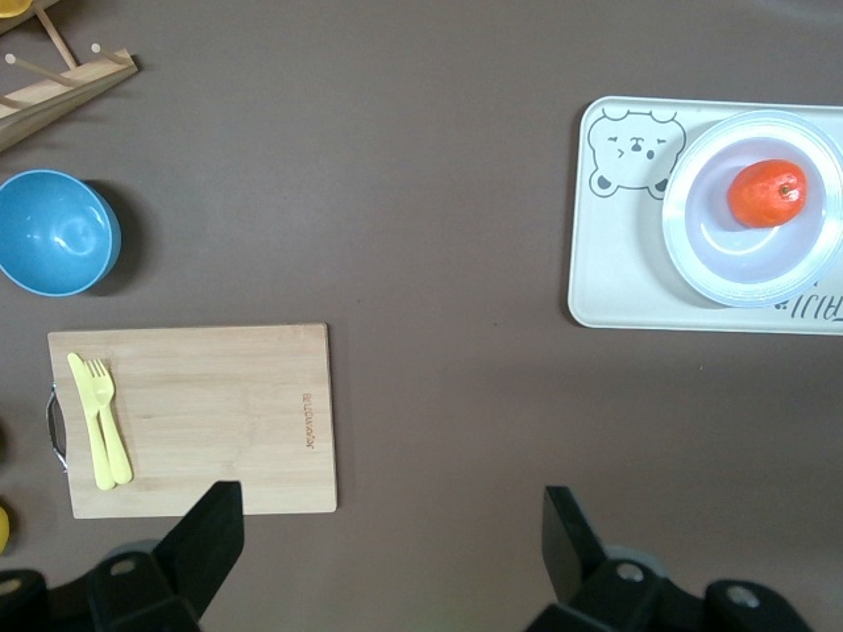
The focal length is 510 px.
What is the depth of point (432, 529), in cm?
65.7
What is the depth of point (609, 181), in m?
0.60
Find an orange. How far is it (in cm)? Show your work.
Pixel: (768, 191)
Opposite edges: (767, 161), (767, 227)
Size in pixels = 227 - 161 = 66 px
True size: about 7.2 cm
Depth = focal length * true size / size in pixels = 510 * 7.2 / 66 = 55.6 cm
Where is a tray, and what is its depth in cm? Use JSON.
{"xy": [627, 286], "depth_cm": 61.3}
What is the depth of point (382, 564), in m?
0.66
